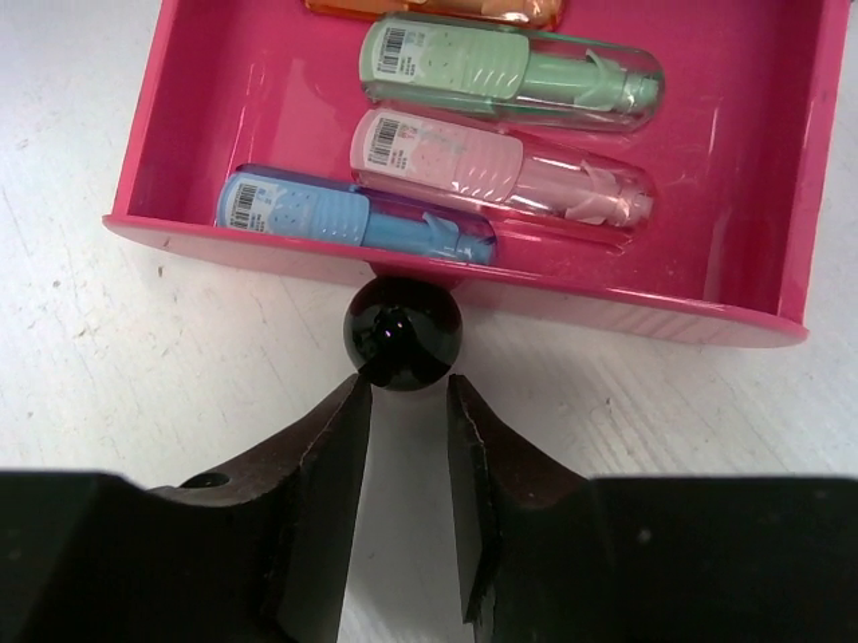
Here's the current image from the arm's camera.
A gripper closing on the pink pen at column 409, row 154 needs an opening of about 0.021 meters.
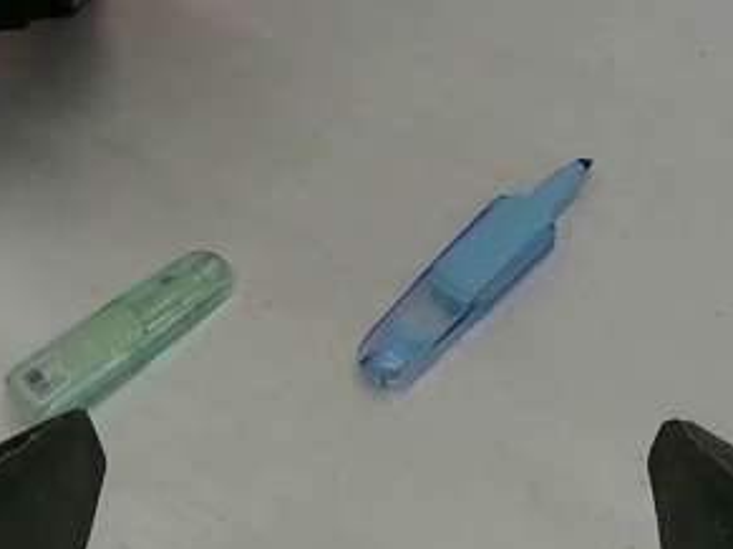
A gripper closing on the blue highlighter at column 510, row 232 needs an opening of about 0.025 meters.
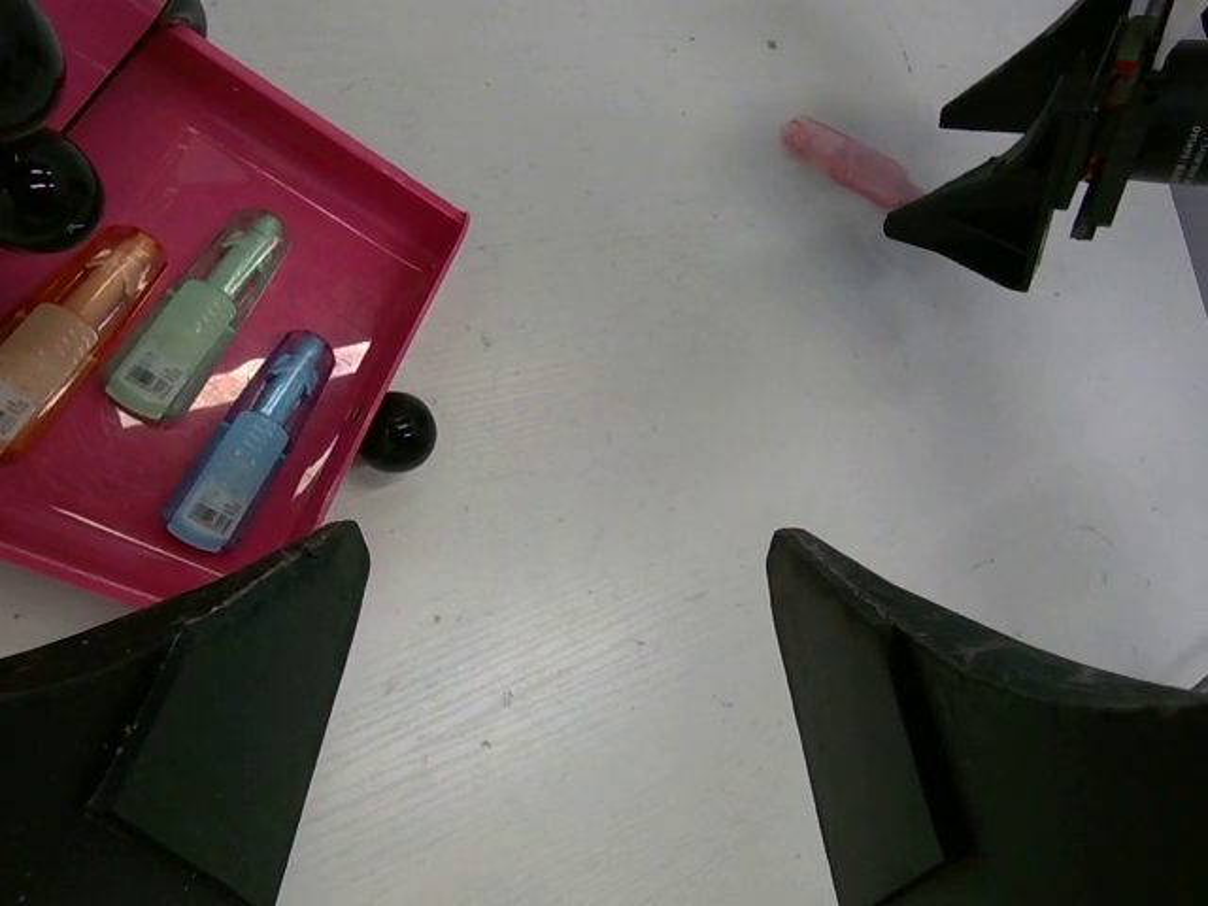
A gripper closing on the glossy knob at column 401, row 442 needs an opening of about 0.024 meters.
